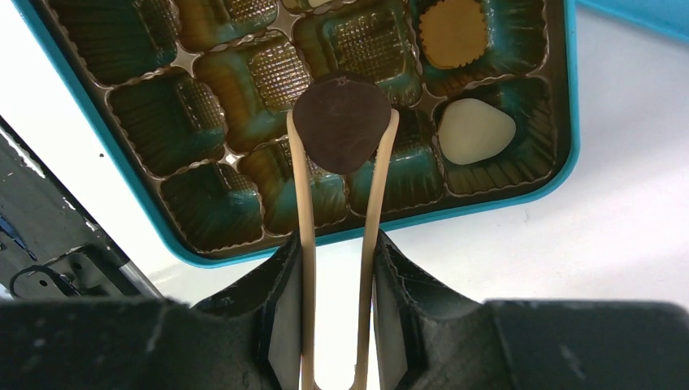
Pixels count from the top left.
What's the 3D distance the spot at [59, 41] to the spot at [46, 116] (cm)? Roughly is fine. 11 cm.
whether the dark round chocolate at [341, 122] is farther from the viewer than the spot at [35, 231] No.
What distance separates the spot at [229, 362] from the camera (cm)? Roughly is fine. 5 cm.
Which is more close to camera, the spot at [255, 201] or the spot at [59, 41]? The spot at [59, 41].
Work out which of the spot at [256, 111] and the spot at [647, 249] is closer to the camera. The spot at [256, 111].
